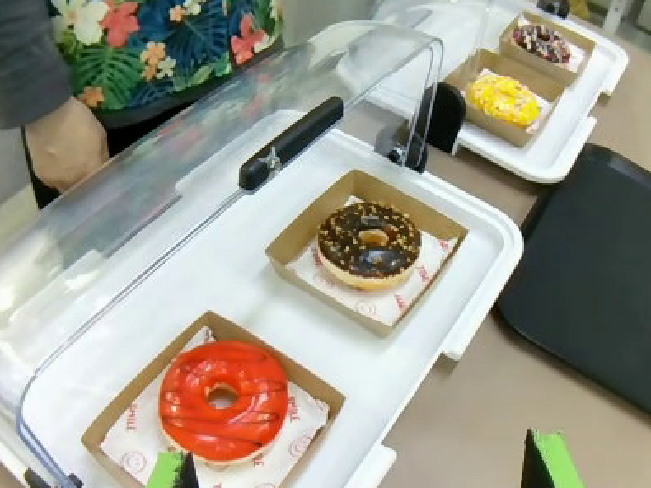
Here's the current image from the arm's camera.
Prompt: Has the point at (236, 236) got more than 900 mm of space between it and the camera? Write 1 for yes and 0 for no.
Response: 0

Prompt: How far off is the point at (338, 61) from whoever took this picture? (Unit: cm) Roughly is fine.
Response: 42 cm

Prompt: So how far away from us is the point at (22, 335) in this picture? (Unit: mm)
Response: 294 mm

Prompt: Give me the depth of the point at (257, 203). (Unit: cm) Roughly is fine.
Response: 58 cm

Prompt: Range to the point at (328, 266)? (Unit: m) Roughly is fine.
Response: 0.51 m

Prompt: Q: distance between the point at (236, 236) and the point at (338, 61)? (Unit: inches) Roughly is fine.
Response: 8 in

